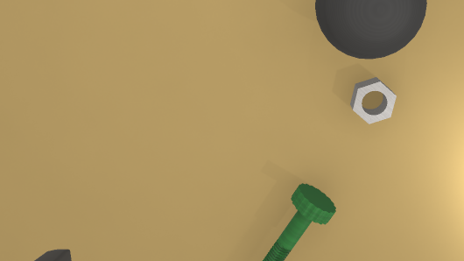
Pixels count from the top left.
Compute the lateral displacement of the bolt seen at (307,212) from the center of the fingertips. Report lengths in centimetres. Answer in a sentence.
The side offset from the fingertips to the bolt seen at (307,212) works out to 1.5 cm to the right.

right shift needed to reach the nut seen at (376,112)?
Yes.

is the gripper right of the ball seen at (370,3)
No.

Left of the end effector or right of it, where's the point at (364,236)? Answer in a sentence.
Aligning the TCP with the point at (364,236) requires a shift to the right.

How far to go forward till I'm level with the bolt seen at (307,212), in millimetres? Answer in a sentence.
Only counting the approach direction, the bolt seen at (307,212) is forward of the fingertip plane by 87 mm.

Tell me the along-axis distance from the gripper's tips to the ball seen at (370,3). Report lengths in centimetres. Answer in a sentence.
Counting only the direction the gripper points, the ball seen at (370,3) is ahead of the jaw tips by 6.1 cm.

